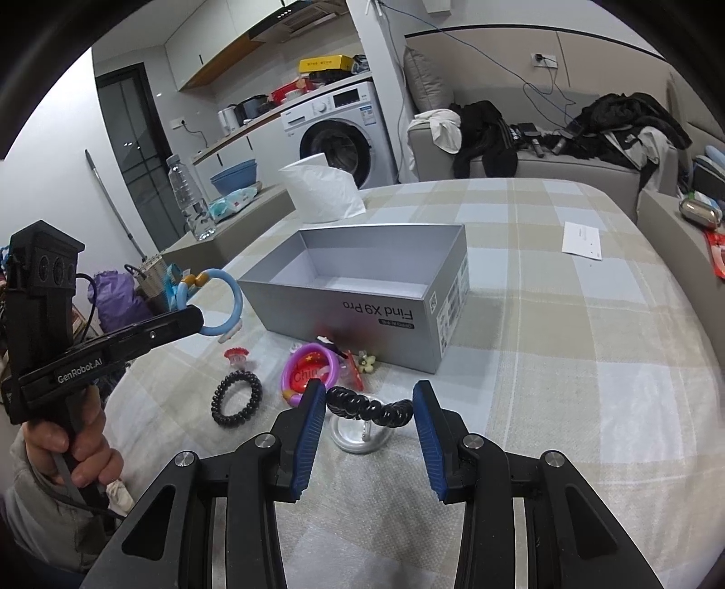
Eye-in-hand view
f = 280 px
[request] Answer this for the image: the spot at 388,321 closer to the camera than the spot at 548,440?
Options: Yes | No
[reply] No
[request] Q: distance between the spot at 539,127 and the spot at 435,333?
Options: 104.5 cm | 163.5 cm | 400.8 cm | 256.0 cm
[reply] 163.5 cm
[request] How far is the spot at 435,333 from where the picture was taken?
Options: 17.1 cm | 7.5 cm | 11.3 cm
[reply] 17.1 cm
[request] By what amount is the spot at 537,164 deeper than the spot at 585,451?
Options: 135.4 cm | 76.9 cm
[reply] 76.9 cm
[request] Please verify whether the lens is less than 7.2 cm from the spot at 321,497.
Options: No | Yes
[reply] No
